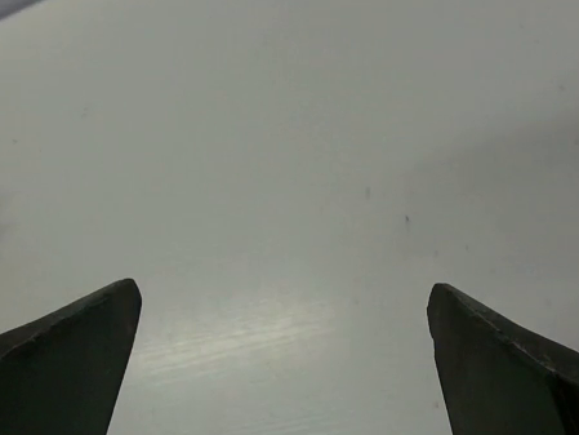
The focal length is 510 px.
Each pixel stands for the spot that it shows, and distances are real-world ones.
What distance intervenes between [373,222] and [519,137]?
0.378 feet

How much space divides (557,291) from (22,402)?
1.031 feet

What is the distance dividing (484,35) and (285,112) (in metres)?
0.158

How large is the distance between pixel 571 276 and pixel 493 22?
19.1 cm

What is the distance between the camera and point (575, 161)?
12.98 inches

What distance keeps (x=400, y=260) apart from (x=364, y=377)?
84 mm

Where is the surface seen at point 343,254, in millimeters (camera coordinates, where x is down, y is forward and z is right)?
(27, 365, 39)

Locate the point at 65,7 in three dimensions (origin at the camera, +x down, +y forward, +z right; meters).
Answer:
(-0.211, 0.514, -0.225)

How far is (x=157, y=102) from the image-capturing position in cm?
45.0

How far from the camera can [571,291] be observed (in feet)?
1.026

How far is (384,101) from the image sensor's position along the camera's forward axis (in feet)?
1.254

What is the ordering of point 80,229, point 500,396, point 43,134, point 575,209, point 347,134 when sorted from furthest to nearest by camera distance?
point 43,134
point 80,229
point 347,134
point 575,209
point 500,396

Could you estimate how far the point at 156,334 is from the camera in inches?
15.67

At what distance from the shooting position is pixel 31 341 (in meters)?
0.097

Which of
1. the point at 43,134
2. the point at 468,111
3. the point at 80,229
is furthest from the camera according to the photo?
the point at 43,134

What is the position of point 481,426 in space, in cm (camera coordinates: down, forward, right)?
(4.4, 10.4, 4.0)

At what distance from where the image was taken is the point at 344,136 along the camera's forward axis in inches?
15.21

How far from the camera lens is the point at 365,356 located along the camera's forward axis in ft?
1.127

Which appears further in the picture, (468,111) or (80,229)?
(80,229)

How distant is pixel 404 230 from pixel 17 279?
344 millimetres

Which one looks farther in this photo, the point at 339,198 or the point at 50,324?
the point at 339,198

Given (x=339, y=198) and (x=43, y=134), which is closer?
(x=339, y=198)

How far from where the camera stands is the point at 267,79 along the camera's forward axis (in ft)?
1.377
